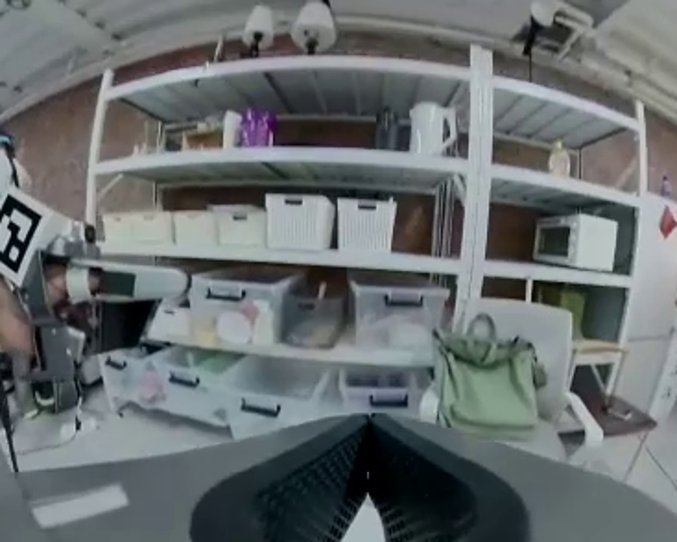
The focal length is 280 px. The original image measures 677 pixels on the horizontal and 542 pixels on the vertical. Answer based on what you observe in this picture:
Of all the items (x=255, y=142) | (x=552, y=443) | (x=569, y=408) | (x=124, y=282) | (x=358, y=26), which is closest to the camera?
(x=124, y=282)

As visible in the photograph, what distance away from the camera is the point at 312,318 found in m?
1.170

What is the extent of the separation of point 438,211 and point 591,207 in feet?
3.351

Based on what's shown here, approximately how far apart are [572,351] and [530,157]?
1.321 m

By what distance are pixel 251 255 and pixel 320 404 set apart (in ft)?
2.376

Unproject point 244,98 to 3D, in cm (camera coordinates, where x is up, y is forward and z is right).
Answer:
(98.7, 145.7, -55.6)

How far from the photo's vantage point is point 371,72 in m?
1.129

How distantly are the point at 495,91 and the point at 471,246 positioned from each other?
2.535 ft

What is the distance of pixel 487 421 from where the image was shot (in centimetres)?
77.4

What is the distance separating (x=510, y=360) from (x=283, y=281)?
0.986 metres

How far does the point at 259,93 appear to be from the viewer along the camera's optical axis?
4.543 feet

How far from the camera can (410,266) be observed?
1121 millimetres

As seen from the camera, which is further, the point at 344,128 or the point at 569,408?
the point at 344,128

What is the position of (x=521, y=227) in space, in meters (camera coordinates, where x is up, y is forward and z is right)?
(0.309, 1.631, 1.221)

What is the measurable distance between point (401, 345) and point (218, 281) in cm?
82.7

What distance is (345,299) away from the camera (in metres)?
1.266

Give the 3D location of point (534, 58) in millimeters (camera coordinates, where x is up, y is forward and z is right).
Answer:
(1563, 1430, 1335)

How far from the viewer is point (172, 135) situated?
1807mm

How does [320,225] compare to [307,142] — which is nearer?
[320,225]

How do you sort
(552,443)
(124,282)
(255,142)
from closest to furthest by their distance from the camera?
(124,282), (552,443), (255,142)

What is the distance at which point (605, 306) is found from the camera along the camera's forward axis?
1.164 m

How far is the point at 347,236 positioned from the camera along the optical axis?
3.835ft

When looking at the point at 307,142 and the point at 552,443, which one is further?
the point at 307,142
